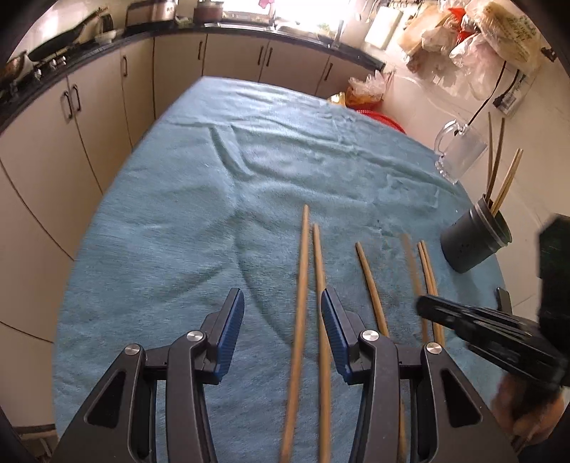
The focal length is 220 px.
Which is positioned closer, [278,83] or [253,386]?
[253,386]

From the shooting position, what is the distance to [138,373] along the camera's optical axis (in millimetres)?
52

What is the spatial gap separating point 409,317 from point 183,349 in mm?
211

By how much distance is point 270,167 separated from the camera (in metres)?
0.24

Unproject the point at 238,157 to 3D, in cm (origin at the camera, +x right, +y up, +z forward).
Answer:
(-5.2, 9.4, 24.0)

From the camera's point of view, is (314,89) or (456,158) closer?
(456,158)

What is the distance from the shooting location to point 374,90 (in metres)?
0.92

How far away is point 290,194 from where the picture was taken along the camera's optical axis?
0.23 metres

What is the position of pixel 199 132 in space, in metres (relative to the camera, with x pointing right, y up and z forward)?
(-0.110, 0.137, 0.249)

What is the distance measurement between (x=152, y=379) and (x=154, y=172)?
20.2 centimetres

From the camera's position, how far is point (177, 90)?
3.556ft

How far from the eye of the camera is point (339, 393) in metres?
0.14

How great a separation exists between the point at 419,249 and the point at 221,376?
0.881 feet

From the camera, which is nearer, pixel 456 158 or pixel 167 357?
pixel 167 357

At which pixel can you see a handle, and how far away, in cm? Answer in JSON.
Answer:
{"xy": [460, 151], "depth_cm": 37.1}

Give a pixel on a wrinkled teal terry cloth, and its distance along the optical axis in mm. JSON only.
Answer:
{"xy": [221, 185], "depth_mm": 210}

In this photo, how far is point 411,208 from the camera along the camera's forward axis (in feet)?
0.95

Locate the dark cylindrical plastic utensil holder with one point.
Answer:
(476, 239)

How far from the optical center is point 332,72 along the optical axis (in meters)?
1.03

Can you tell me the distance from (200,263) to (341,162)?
0.23 meters
